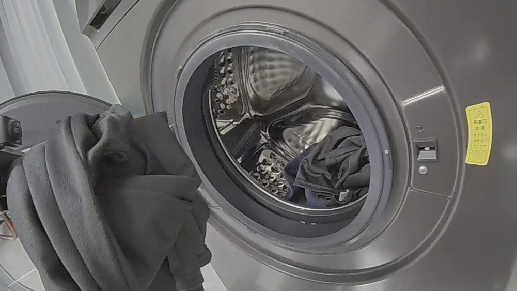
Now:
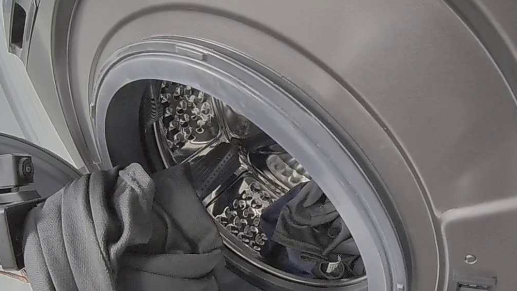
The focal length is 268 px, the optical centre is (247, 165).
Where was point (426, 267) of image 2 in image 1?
[399, 139]
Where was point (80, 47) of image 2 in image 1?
[177, 27]
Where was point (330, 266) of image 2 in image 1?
[341, 195]
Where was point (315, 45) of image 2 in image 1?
[340, 29]
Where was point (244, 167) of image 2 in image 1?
[263, 140]
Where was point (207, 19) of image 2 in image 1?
[286, 15]
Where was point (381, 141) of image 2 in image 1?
[369, 70]
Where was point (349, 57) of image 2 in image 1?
[354, 33]
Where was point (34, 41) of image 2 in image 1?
[121, 23]
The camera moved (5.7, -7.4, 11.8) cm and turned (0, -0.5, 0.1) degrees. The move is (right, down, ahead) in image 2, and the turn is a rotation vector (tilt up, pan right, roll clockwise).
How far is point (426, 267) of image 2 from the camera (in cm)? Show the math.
In image 1: (399, 139)
Lens distortion: too large to triangulate
Depth ≈ 11.0 cm
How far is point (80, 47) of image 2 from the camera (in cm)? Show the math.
In image 1: (177, 27)
Lens distortion: too large to triangulate
Depth ≈ 20.0 cm
